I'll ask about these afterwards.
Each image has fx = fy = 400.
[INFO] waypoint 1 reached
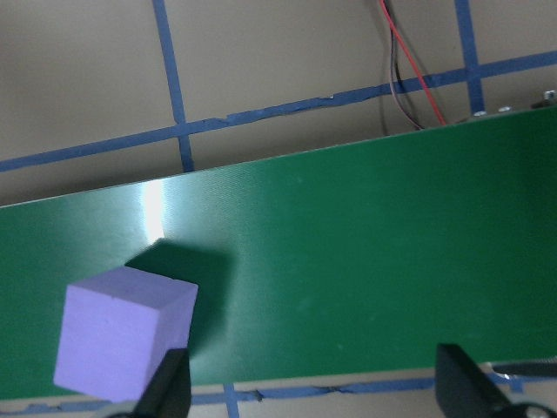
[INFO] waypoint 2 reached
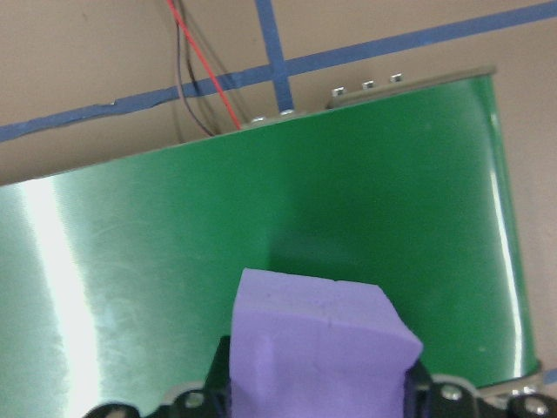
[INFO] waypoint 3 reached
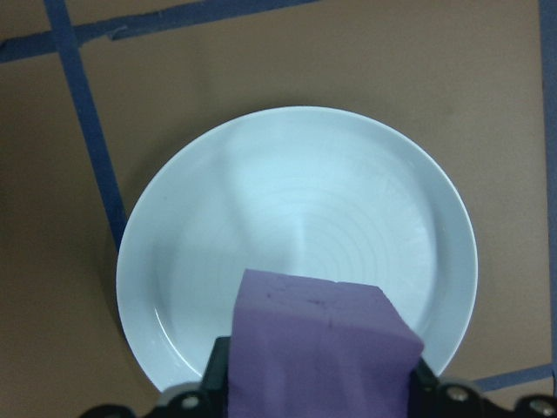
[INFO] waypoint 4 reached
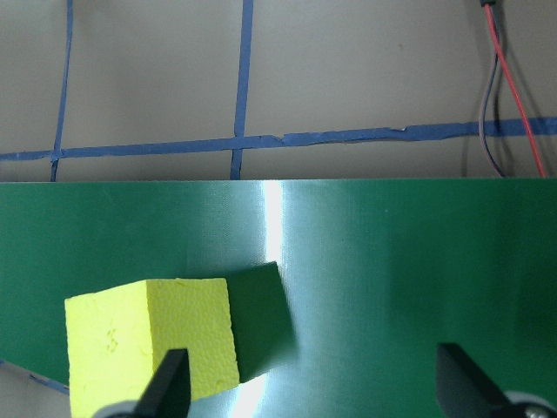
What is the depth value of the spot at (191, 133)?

The depth is 35.0 centimetres.

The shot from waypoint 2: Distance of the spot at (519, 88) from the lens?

It's 25.9 centimetres away.

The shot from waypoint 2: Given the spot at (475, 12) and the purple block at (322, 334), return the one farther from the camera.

The spot at (475, 12), it's more distant.

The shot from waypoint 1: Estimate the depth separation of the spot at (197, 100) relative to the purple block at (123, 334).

The spot at (197, 100) is farther by 10.4 centimetres.

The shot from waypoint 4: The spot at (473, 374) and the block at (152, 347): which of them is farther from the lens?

The block at (152, 347) is the more distant one.

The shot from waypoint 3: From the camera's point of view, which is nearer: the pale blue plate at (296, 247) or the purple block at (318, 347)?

I'd say the purple block.

